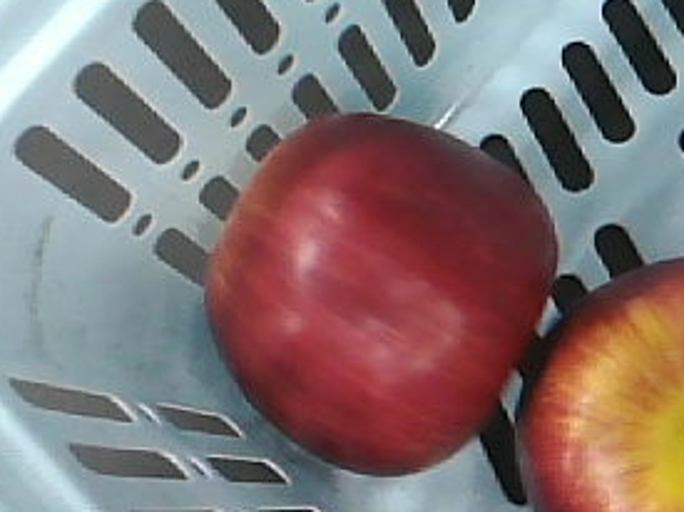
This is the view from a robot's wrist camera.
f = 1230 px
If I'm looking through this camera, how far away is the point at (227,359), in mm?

286 mm

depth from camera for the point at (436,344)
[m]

0.268 m

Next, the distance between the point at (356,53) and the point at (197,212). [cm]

5.6 cm

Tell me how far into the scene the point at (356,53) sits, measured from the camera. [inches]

11.9 in

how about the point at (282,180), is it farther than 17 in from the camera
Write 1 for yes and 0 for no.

0

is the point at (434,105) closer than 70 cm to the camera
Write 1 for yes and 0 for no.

1

